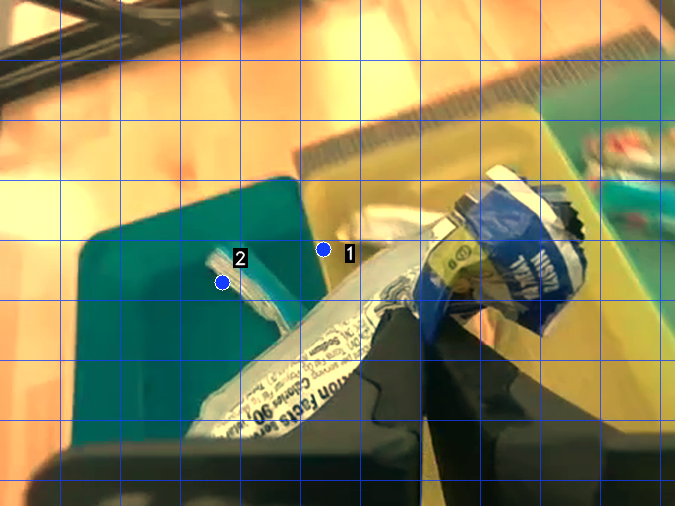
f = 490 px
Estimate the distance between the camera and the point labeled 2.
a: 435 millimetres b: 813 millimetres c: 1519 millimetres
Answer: a: 435 millimetres
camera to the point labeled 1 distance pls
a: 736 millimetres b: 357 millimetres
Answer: b: 357 millimetres
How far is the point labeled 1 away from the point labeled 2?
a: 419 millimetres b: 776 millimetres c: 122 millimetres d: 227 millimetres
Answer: c: 122 millimetres
